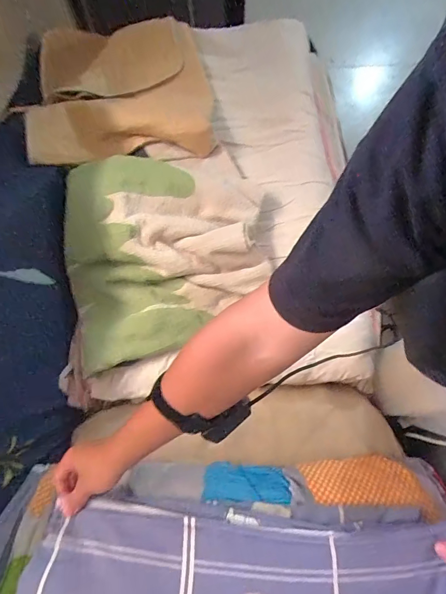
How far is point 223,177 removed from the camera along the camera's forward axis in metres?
0.797

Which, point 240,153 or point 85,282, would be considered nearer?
point 85,282

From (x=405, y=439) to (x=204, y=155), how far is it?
73.8 cm

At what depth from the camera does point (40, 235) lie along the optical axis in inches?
30.11

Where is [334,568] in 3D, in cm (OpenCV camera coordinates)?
(13.3, 32.5, 44.3)

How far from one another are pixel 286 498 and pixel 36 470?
0.401 m

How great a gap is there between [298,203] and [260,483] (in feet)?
1.785

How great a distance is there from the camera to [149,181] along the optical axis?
29.55 inches

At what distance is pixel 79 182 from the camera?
77.4cm

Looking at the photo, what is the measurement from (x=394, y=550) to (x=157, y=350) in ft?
1.480

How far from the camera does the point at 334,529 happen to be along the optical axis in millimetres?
470

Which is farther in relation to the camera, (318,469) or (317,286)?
(318,469)

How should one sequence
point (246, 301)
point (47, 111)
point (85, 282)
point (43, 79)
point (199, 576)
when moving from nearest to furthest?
1. point (246, 301)
2. point (199, 576)
3. point (85, 282)
4. point (47, 111)
5. point (43, 79)

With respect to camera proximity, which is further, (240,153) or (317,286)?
(240,153)

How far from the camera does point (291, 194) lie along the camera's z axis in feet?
2.613

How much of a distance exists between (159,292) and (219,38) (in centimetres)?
68.6

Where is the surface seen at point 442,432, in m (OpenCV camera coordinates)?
(0.344, 0.212, 0.582)

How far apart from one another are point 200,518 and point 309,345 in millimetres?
293

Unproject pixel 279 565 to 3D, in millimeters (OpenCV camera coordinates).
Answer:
(68, 324, 447)

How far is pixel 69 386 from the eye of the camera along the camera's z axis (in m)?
0.710

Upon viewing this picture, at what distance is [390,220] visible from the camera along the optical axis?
239 millimetres

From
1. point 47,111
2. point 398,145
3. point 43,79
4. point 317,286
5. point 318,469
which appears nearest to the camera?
point 398,145

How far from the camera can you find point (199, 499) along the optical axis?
20.09 inches
